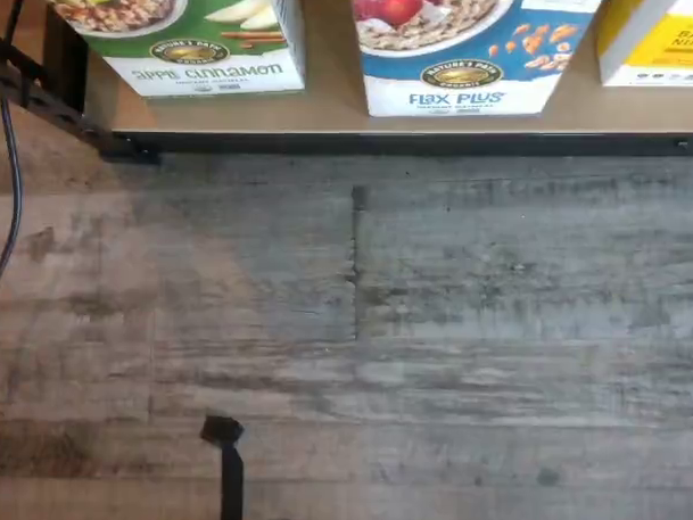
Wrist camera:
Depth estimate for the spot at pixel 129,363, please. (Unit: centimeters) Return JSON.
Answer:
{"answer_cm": 59.7}
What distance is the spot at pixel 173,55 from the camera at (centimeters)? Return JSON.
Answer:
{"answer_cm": 44.5}
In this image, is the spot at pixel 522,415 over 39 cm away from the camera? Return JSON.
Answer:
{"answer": true}
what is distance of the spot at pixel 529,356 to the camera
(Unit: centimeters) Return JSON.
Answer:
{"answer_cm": 56.4}
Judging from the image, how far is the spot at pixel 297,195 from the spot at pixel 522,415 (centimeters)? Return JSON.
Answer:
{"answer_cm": 26.4}
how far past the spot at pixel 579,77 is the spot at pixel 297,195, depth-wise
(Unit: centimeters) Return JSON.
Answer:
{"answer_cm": 9.1}
